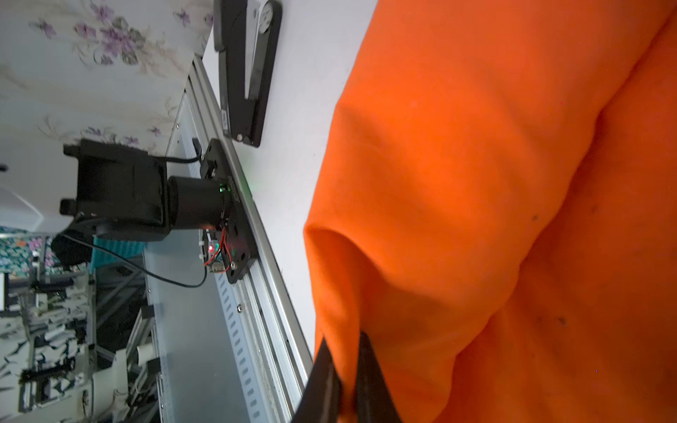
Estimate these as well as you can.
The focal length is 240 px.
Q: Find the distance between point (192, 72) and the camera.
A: 0.470 m
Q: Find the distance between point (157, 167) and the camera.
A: 0.272 m
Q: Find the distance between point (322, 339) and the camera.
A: 0.073 m
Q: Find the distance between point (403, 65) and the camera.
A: 0.079 m
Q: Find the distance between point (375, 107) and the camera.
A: 0.083 m
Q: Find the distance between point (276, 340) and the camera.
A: 0.250 m
